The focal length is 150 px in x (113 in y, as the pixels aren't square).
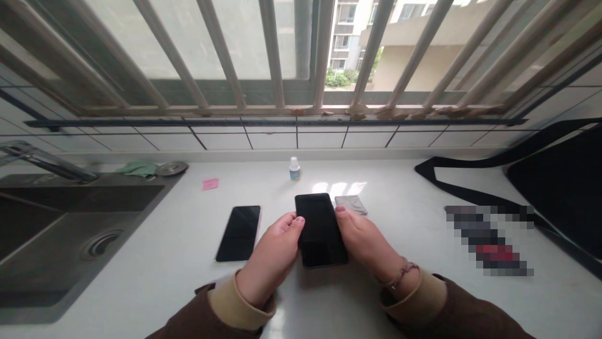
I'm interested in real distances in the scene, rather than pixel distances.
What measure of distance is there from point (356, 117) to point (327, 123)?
8.0 centimetres

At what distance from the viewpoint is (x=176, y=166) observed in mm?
505

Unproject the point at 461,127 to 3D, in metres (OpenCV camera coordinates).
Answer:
(0.484, -0.167, 0.453)

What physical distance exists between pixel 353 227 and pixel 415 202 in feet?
0.862

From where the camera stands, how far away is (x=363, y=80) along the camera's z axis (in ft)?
1.170

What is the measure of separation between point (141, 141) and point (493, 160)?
46.14 inches

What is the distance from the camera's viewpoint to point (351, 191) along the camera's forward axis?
0.427 meters

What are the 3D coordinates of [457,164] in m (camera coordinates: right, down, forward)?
(0.549, -0.023, 0.526)

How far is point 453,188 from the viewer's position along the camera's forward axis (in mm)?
441

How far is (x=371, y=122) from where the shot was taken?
1.414ft

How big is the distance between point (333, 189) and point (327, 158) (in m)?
0.148

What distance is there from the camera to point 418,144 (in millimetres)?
518

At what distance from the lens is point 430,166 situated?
50.1cm

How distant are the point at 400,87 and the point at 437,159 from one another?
1.137ft

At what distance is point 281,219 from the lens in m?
0.287

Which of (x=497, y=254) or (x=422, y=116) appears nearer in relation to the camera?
(x=497, y=254)

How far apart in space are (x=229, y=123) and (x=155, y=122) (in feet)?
0.645

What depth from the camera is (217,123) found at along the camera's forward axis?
42.5 cm

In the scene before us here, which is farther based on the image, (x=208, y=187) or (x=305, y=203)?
(x=208, y=187)

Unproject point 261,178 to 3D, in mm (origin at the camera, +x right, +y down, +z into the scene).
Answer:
(-121, 38, 475)
